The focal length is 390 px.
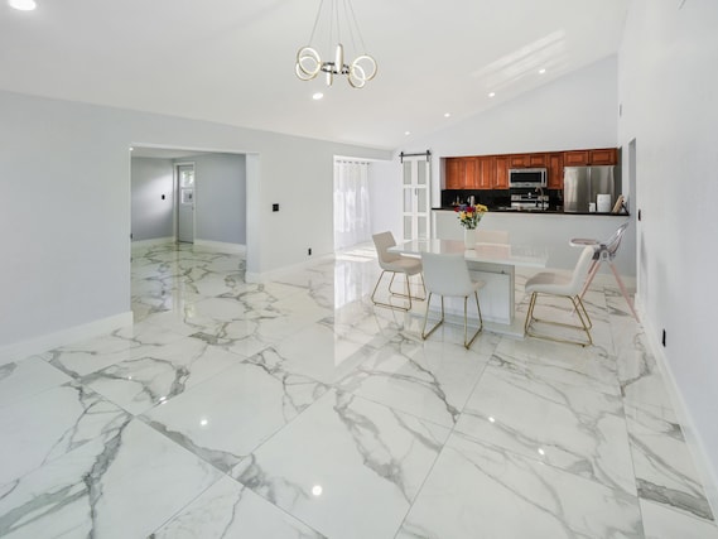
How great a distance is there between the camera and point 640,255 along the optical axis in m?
4.23

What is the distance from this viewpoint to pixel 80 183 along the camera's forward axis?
365cm

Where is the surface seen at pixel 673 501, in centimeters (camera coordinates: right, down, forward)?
(141, 104, 169)

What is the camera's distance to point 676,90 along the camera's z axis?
240 centimetres

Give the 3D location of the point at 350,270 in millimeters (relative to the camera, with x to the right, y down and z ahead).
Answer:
(-142, 20, 6702)

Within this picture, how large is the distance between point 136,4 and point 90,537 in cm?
300

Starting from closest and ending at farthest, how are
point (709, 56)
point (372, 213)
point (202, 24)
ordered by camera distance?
point (709, 56)
point (202, 24)
point (372, 213)

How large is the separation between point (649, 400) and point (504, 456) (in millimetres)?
1247

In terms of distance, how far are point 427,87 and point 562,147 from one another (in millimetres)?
3076

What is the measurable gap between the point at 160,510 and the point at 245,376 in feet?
4.15

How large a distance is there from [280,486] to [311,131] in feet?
18.1

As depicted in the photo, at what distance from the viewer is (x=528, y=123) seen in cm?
725

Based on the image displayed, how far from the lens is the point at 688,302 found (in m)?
2.18

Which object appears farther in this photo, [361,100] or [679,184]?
[361,100]

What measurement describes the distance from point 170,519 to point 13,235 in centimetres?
290

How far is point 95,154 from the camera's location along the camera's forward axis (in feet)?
12.2

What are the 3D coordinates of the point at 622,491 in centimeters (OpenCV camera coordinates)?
(122, 103, 176)

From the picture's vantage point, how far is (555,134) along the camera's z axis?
700cm

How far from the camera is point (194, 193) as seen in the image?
926cm

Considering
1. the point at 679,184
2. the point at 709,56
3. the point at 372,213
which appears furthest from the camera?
the point at 372,213

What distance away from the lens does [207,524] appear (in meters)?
1.67

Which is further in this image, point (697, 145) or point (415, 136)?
point (415, 136)
